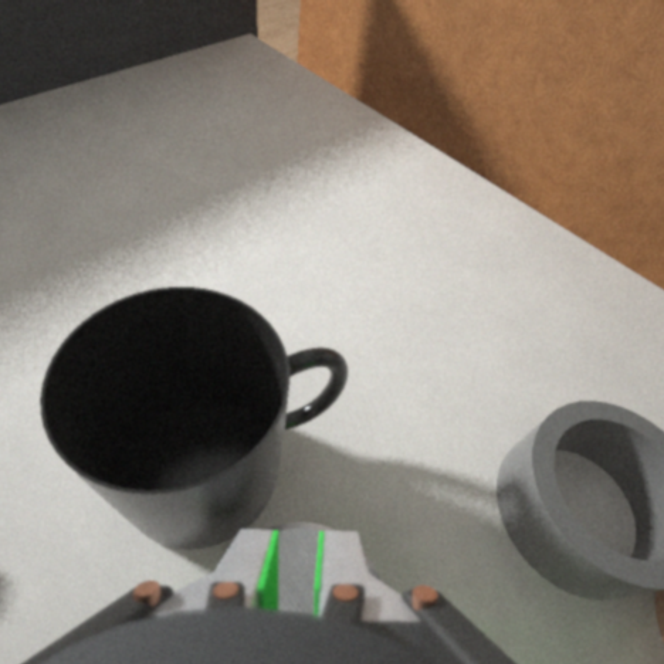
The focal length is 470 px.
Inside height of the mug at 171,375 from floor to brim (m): 0.10 m
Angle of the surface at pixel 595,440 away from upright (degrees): 0°
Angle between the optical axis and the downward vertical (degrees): 37°
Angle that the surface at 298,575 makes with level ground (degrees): 0°
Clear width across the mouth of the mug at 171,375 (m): 0.09 m
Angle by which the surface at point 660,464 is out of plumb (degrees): 0°
